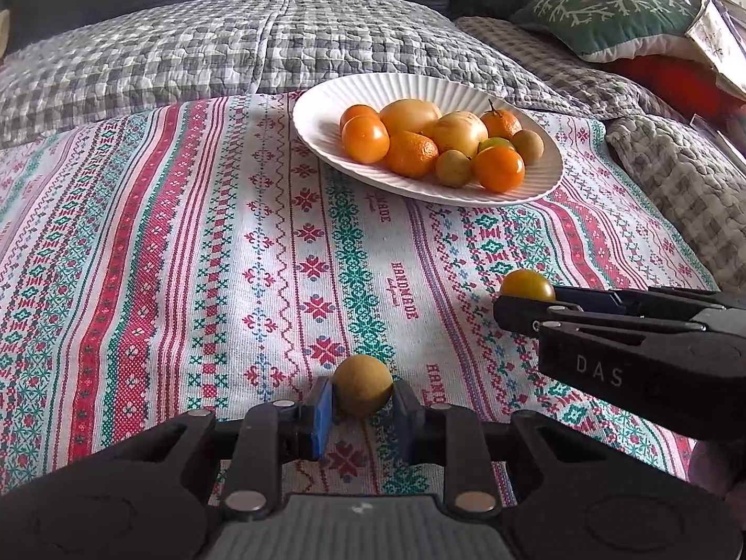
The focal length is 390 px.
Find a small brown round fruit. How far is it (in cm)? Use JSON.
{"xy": [362, 382], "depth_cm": 15.3}
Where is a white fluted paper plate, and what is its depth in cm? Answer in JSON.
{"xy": [316, 115], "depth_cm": 28.1}
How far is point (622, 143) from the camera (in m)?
0.353
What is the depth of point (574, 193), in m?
0.305
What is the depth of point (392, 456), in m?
0.157
